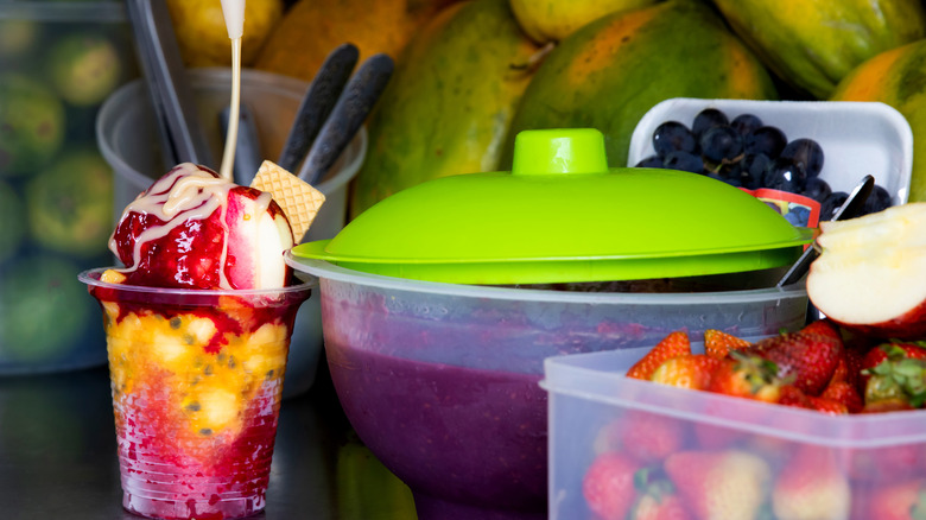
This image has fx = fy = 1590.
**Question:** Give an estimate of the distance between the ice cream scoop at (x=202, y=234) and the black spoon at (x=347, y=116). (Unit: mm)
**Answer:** Approx. 256 millimeters.

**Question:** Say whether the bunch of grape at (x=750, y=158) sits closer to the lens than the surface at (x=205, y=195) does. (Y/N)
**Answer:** N.

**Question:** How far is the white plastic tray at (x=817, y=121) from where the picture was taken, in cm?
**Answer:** Approx. 81.4 centimeters.

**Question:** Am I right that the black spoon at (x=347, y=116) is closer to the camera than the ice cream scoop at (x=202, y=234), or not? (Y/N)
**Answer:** N.

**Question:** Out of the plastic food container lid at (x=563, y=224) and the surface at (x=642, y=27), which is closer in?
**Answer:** The plastic food container lid at (x=563, y=224).

